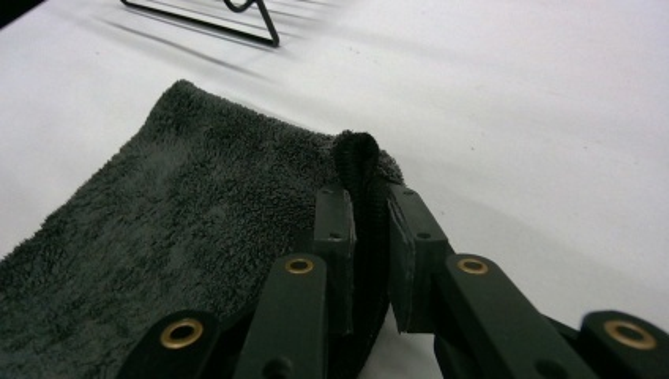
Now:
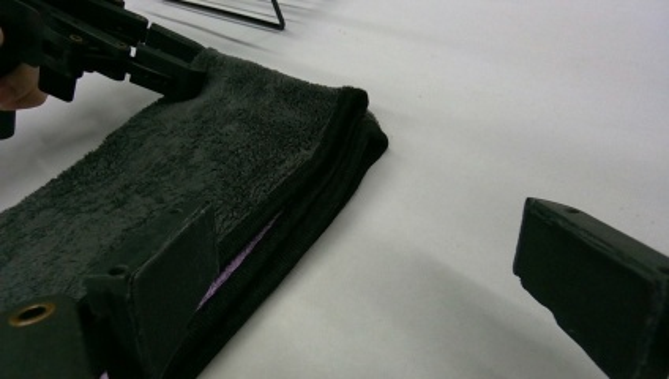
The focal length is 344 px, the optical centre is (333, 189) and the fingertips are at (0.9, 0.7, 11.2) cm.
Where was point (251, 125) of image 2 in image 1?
[246, 206]
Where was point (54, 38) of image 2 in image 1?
out of view
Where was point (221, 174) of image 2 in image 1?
[209, 292]
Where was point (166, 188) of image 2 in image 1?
[133, 311]
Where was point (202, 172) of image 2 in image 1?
[183, 288]
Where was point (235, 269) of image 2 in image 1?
out of view
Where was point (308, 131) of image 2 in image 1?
[326, 215]
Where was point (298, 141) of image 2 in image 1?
[316, 235]
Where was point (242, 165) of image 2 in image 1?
[236, 276]
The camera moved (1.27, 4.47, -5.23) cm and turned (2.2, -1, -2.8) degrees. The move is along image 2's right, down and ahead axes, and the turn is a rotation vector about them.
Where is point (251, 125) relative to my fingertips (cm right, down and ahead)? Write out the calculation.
In image 1: (246, 206)
Lens distortion: small
Corrected for the turn = (246, 206) rotated by (-2.2, 1, 2.8) degrees = (251, 215)
Shift in y = 215 − 125 = 90 px
Pixels from centre = 215 − 189 = 26 px
Depth = (focal length × move down − pixels from centre × move ahead) / shift = (344 × 4.47 − 26 × (-5.23)) / 90 = (1537.68 − (-135.98)) / 90 = 1673.66 / 90 = 18.6 cm
Right of the camera = (x − centre x) × depth / focal length = (251 − 333) × 18.6 / 344 = -4.4 cm
Down from the camera = (y − centre y) × depth / focal length = (125 − 189) × 18.6 / 344 = -3.5 cm
Offset = (right, down, depth) − fingertips = (-4.4, -3.5, 18.6) − (0.9, 0.7, 11.2) = (-5.3, -4.2, 7.4) cm
Between the fingers? no
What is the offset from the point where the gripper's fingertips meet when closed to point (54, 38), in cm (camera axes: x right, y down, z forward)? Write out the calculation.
In image 1: out of view, so can't triangulate
Depth by eye ≈ 16.7 cm
Right of the camera ≈ -13.7 cm
Down from the camera ≈ -7.4 cm
Offset = (right, down, depth) − fingertips = (-13.7, -7.4, 16.7) − (0.9, 0.7, 11.2) = (-14.6, -8.1, 5.5) cm
Between the fingers? no
